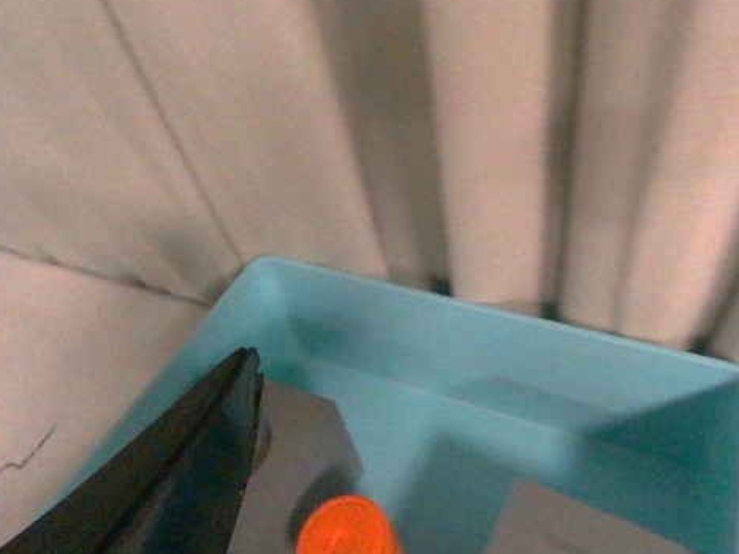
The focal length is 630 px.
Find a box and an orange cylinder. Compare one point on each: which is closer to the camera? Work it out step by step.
Box: at (564, 372), depth ≈ 35.8 cm
Orange cylinder: at (347, 542), depth ≈ 29.0 cm
Compare the depths: 29.0 < 35.8
Closer: orange cylinder
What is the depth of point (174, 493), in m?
0.074
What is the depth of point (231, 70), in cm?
30.1
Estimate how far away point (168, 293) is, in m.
0.535
